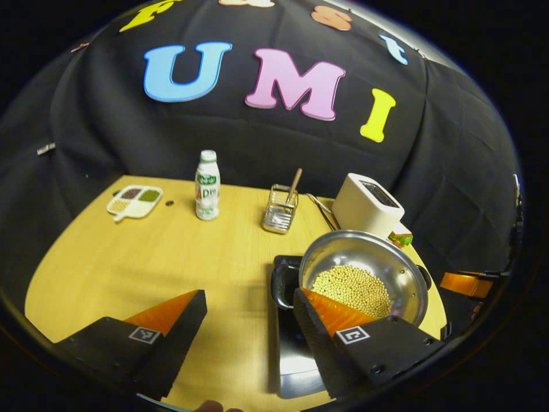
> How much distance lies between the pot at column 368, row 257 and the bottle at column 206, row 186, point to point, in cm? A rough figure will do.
42 cm
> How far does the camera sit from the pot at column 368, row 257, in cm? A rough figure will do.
35 cm
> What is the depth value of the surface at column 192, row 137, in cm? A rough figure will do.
58 cm
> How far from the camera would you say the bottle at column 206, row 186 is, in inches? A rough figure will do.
16 in
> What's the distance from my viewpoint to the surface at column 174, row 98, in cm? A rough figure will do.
46 cm
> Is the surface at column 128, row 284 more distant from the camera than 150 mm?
yes
